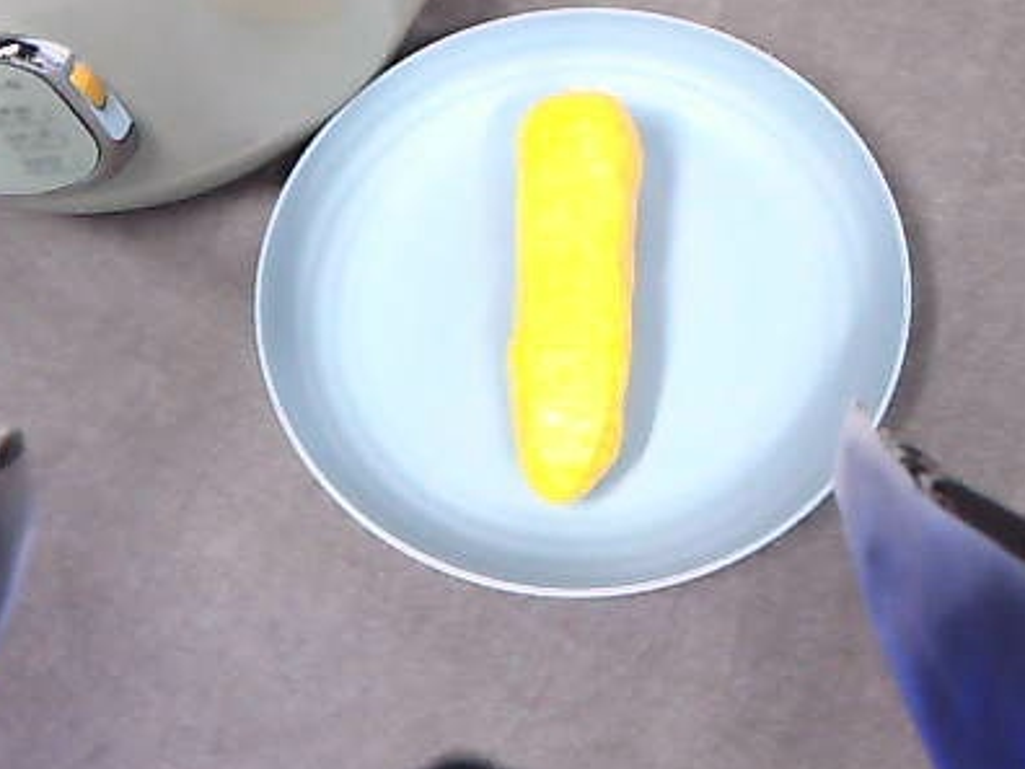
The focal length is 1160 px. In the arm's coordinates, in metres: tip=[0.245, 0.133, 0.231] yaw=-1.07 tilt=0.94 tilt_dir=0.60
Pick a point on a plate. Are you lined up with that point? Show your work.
Plate: pixel (374, 400)
Spot straight below the gripper: (546, 760)
Offset right in the image ~ -0.049 m
Offset up in the image ~ 0.103 m
Image right, in the arm's axes = (cos(yaw), sin(yaw)) = (cos(-1.07), sin(-1.07)) = (0.480, -0.877)
Image up, in the arm's axes = (-sin(yaw), cos(yaw)) = (0.877, 0.480)
Move = offset right * image right + offset up * image up = -0.049 * (0.480, -0.877) + 0.103 * (0.877, 0.480) = (0.067, 0.092) m
New position = tip + move = (0.245, 0.133) + (0.067, 0.092) = (0.312, 0.225) m
Length of the move = sqrt(0.067**2 + 0.092**2) = 0.114 m
Lined up (within 0.02 m)? 0.114 >= 0.02, so no
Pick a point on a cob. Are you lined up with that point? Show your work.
Cob: pixel (573, 293)
Spot straight below the gripper: (546, 760)
Offset right in the image ~ 0.016 m
Offset up in the image ~ 0.120 m
Image right, in the arm's axes = (cos(yaw), sin(yaw)) = (cos(-1.07), sin(-1.07)) = (0.480, -0.877)
Image up, in the arm's axes = (-sin(yaw), cos(yaw)) = (0.877, 0.480)
Move = offset right * image right + offset up * image up = 0.016 * (0.480, -0.877) + 0.120 * (0.877, 0.480) = (0.113, 0.044) m
New position = tip + move = (0.245, 0.133) + (0.113, 0.044) = (0.358, 0.177) m
Length of the move = sqrt(0.113**2 + 0.044**2) = 0.121 m
Lined up (within 0.02 m)? 0.121 >= 0.02, so no
